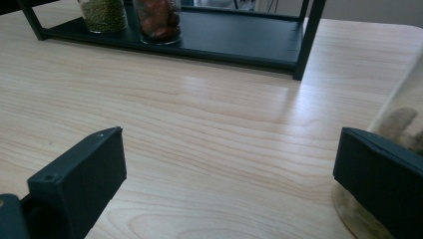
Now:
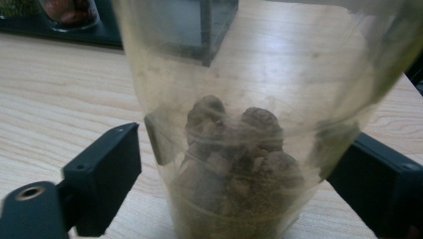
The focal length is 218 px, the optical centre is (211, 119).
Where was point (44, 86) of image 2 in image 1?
[157, 94]
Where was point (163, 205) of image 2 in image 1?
[328, 211]
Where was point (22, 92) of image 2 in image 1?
[140, 99]
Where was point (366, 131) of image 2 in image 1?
out of view
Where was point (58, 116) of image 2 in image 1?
[184, 122]
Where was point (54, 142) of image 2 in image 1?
[193, 147]
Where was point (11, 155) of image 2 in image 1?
[160, 158]
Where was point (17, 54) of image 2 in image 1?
[119, 65]
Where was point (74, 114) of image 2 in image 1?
[199, 121]
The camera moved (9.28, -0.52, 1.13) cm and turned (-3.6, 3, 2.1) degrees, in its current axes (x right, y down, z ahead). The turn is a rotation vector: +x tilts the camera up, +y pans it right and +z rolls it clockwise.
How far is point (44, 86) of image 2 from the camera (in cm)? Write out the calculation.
Match in image 1: (157, 94)
Lens distortion: small
Without the rotation = (157, 94) rotated by (3.6, -3, -2.1) degrees = (143, 82)
Parallax in x = 143 - 44 = 99 px
Pixels from centre = 143 - 211 = -68 px
Depth = (focal length · move right - pixels from centre · move ahead) / parallax = (218 · 9.28 - (-68) · 1.13) / 99 = (2023.04 - (-76.84)) / 99 = 2099.88 / 99 = 21.2 cm
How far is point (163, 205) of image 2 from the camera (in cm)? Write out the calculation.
Match in image 1: (328, 211)
Lens distortion: small
Without the rotation = (328, 211) rotated by (3.6, -3, -2.1) degrees = (314, 189)
Parallax in x = 314 - 163 = 151 px
Pixels from centre = 314 - 211 = 103 px
Depth = (focal length · move right - pixels from centre · move ahead) / parallax = (218 · 9.28 - 103 · 1.13) / 151 = (2023.04 - 116.39) / 151 = 1906.65 / 151 = 12.6 cm
